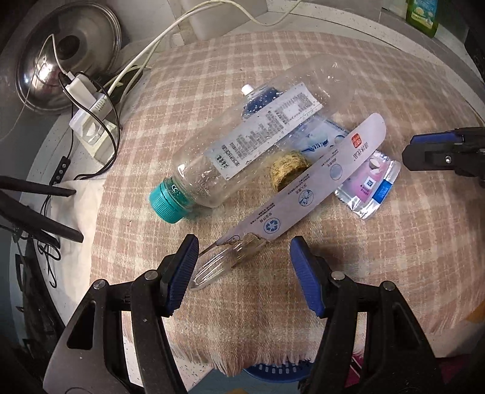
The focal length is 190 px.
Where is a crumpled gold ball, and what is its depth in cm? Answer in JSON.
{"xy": [286, 172], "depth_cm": 12.1}
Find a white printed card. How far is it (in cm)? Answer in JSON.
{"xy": [306, 188], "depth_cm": 12.3}
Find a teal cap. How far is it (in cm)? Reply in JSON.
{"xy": [168, 202], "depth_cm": 12.3}
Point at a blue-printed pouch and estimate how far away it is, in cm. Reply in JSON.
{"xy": [315, 136], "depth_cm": 15.4}
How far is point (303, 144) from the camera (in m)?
0.16
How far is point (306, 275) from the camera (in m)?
0.08
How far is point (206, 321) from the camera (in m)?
0.12
